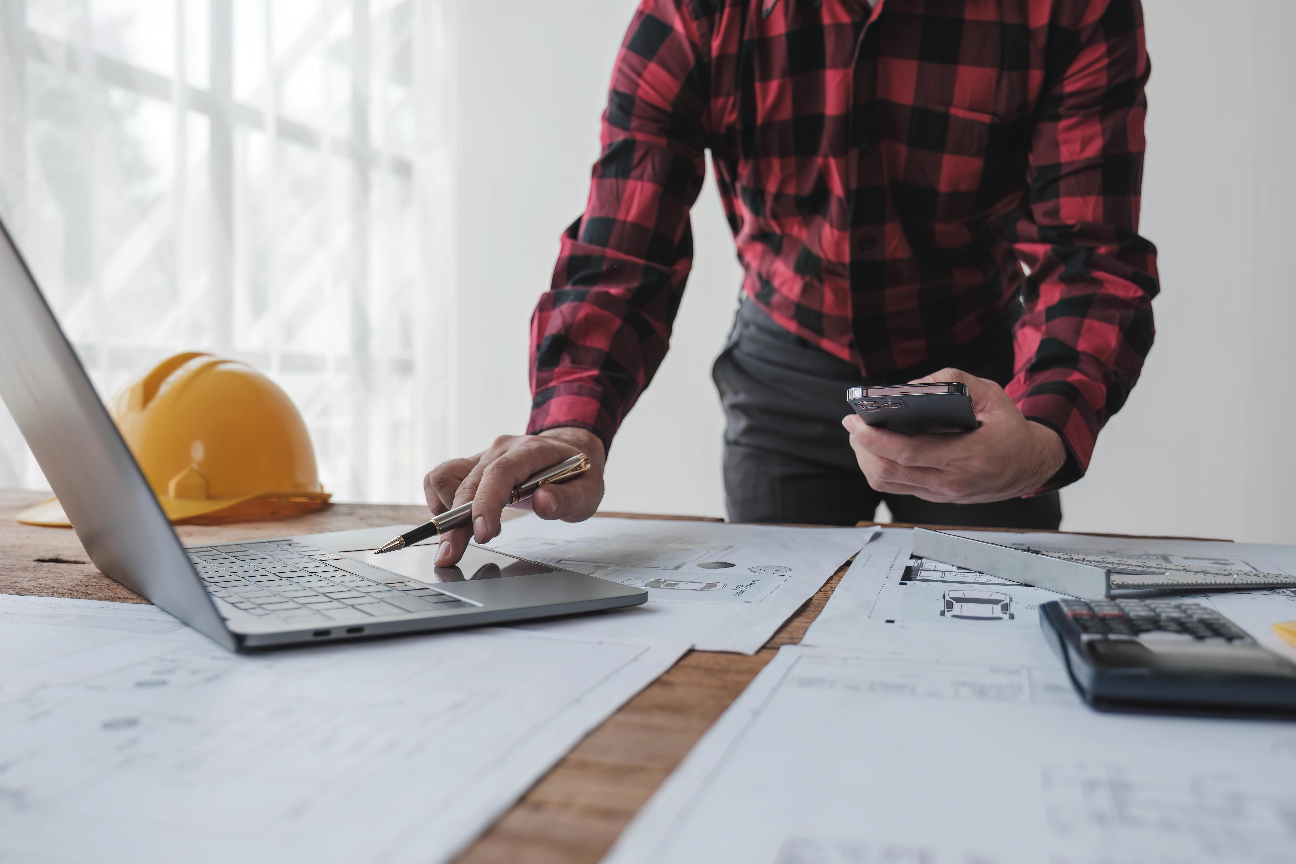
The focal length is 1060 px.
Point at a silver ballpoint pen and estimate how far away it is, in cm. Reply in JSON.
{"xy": [467, 511], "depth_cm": 69.5}
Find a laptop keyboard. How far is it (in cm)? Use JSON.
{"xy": [307, 584], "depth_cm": 62.4}
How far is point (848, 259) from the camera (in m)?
1.05
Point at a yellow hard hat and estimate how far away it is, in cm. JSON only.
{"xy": [213, 443], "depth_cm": 102.9}
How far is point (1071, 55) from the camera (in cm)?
94.2
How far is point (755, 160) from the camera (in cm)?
107.5
